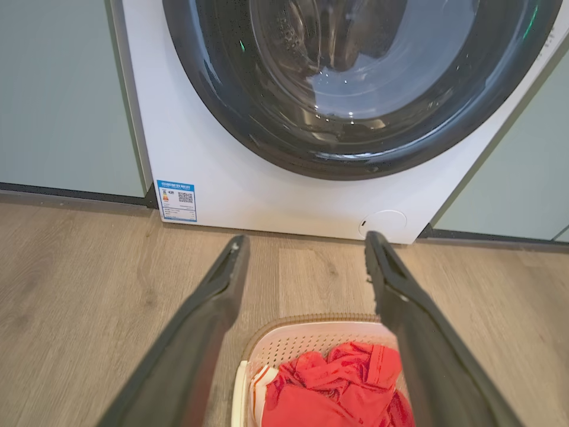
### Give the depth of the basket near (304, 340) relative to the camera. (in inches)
18.0 in

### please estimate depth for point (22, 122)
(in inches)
19.4 in

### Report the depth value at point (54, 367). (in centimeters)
47.6 cm

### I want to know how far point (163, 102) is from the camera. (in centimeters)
45.0 cm

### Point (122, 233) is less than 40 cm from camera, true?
no

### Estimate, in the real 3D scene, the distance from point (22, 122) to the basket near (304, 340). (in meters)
0.576 m

